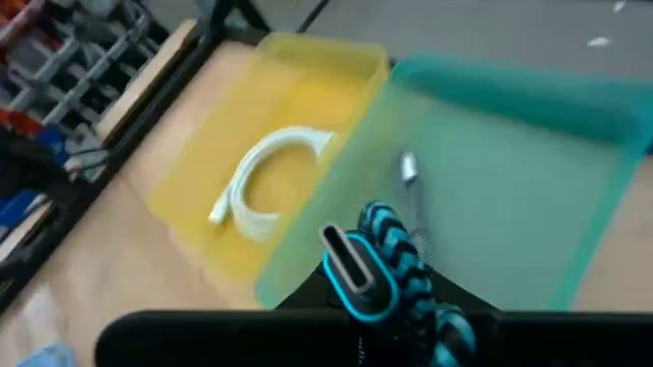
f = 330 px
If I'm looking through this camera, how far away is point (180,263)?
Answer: 399 mm.
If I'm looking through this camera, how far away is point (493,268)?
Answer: 248 mm.
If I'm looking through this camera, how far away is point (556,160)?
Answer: 261 mm.
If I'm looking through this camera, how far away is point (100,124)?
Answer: 657 mm.
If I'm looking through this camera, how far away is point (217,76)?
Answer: 548 mm.
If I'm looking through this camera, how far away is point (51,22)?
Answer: 1616 mm.
